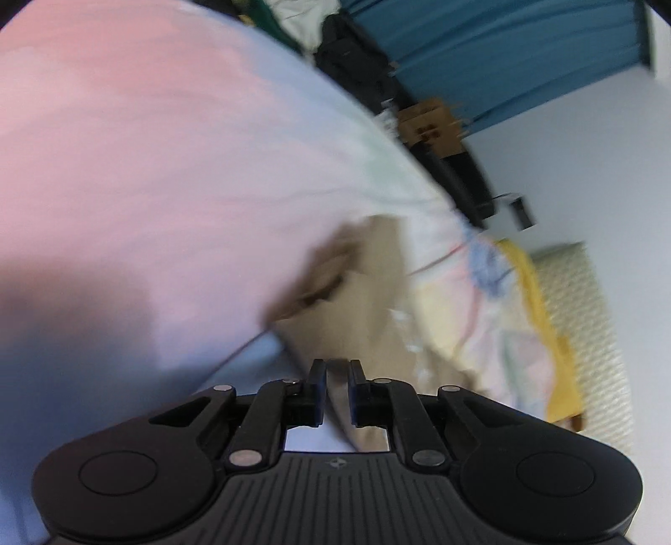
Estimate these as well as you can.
Input: Is the spot at pixel 423,203 more than 34 centimetres from where the picture was taken? Reply YES or NO.
Output: YES
Input: Camera distance of the spot at pixel 503,281? Answer in cm. Reply in plain English.
Output: Close to 96.2 centimetres.
Input: ok so the spot at pixel 383,135 and the pastel bedsheet located at 168,168, which one is further away from the camera in this shot
Reply in plain English.
Output: The spot at pixel 383,135 is the farther one.
Input: Under 40 centimetres from the camera, the spot at pixel 200,70? Reply YES or NO.
Output: YES
Input: I'm trying to tell which is farther from the camera, the spot at pixel 259,247 or the spot at pixel 255,69. Reply in plain English.
Output: Farther: the spot at pixel 255,69
Input: What is the distance between the camera and the spot at pixel 84,189? Answer in cm. Reply in plain English.
Output: Maybe 13.4 centimetres.
Input: Give an estimate of the distance between the pastel bedsheet located at 168,168 and the spot at pixel 255,69. Answer in cm. Reply in plain English.
Output: Close to 22.3 centimetres.
Input: Can you estimate how far the spot at pixel 503,281 is from the spot at pixel 84,189? Answer in cm. Reply in plain English.
Output: Close to 108.2 centimetres.
